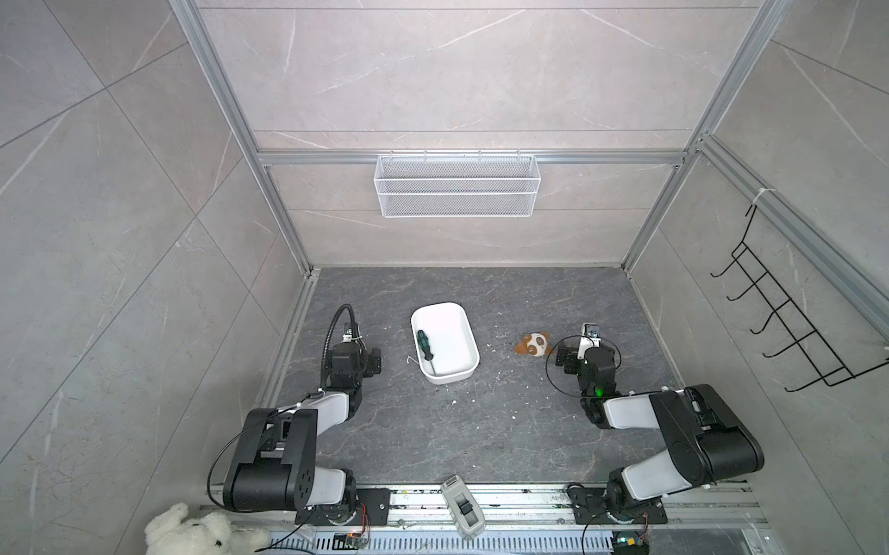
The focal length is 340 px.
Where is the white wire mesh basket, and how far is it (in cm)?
(403, 189), 90.0 cm
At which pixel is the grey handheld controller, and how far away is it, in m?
(462, 503), 0.720 m
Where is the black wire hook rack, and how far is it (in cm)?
(745, 255), 77.8 cm
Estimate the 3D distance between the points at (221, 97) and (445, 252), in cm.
74.1
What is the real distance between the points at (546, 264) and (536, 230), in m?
0.161
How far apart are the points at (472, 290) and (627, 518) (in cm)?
72.4
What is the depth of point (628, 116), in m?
0.873
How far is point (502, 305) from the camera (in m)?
1.117
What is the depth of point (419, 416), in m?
0.885
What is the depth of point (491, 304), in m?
1.124
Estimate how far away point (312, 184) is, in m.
1.009
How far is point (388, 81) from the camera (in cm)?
79.8
